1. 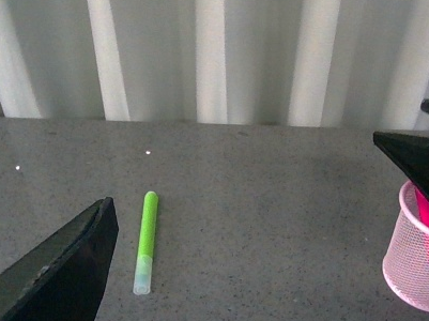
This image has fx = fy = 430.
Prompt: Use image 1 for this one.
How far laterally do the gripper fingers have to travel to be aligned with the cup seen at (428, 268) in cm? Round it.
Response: 15 cm right.

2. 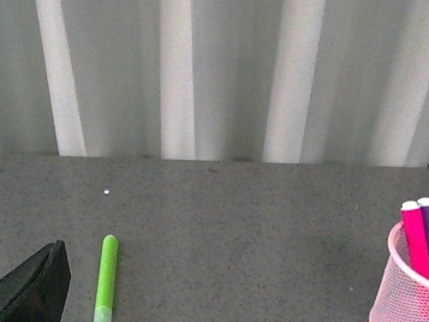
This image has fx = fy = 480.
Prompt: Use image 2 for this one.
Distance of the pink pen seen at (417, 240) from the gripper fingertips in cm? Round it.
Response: About 32 cm.

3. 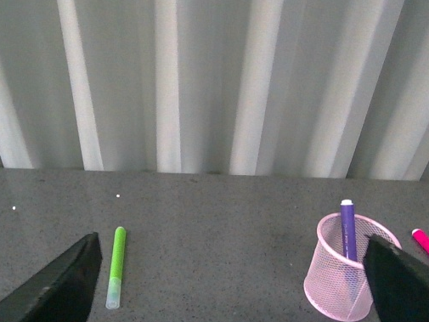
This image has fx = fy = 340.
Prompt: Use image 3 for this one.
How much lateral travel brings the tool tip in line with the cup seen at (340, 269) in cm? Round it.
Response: 14 cm right.

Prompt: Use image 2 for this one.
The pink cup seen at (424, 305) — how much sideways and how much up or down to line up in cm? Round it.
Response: 15 cm right, 21 cm down.

